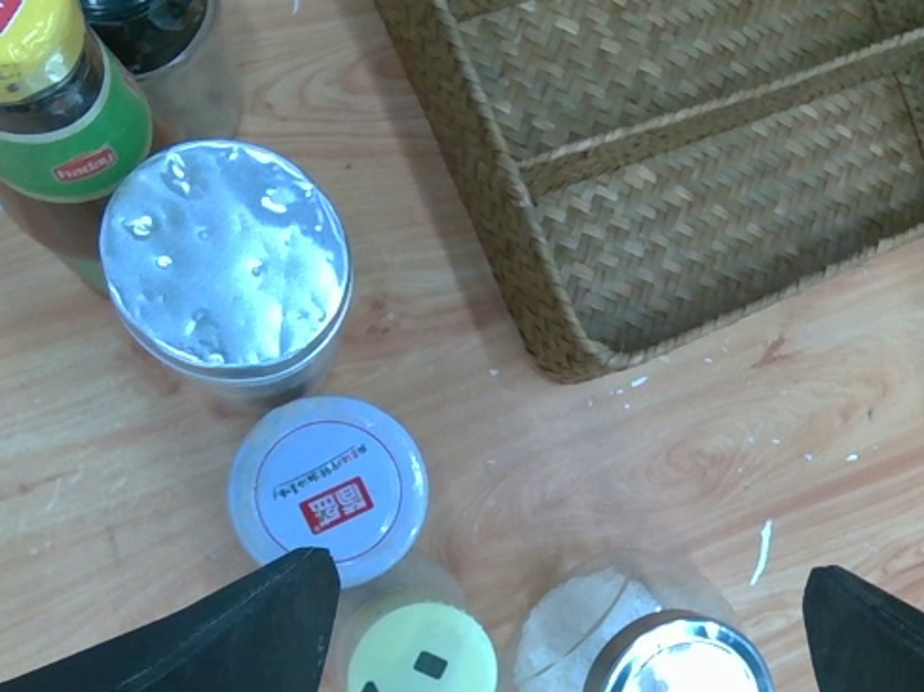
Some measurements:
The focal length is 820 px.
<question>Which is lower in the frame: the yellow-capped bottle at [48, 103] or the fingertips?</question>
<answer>the fingertips</answer>
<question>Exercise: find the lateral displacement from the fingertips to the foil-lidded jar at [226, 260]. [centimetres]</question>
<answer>left by 8.2</answer>
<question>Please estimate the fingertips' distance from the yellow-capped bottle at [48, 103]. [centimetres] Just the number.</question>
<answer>14.1</answer>
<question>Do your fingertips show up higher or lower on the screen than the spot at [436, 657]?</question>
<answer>higher</answer>
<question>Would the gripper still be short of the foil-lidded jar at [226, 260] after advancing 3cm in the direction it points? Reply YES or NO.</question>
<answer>YES</answer>
